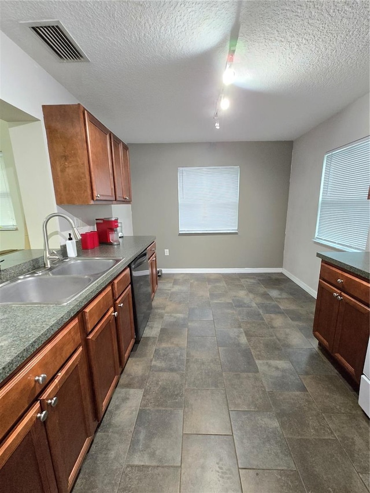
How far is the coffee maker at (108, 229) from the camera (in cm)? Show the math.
Edges: (107, 217), (107, 244)
Physical span ≈ 32.5 cm
Span in pixels = 244 - 217 = 27 px
Focal length ≈ 200 px
Depth = focal length * physical span / span in pixels = 200 * 32.5 / 27 = 240.7 cm
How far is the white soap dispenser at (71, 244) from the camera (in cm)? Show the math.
Edges: (69, 233), (72, 257)
Physical span ≈ 22.7 cm
Span in pixels = sqrt((72 - 69)^2 + (257 - 233)^2) = 24 px
Depth = focal length * physical span / span in pixels = 200 * 22.7 / 24 = 189.2 cm
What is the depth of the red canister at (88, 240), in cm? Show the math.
Edges: (87, 232), (87, 249)
Physical span ≈ 19.2 cm
Span in pixels = 249 - 232 = 17 px
Depth = focal length * physical span / span in pixels = 200 * 19.2 / 17 = 225.9 cm
